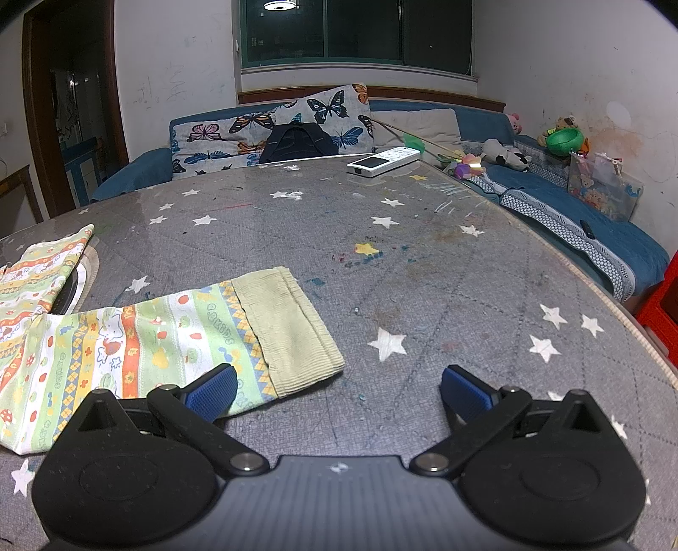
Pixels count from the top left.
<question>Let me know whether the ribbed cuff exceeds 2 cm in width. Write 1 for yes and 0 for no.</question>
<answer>1</answer>
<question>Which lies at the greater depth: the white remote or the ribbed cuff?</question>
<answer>The white remote</answer>
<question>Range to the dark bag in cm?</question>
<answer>146.0 cm</answer>
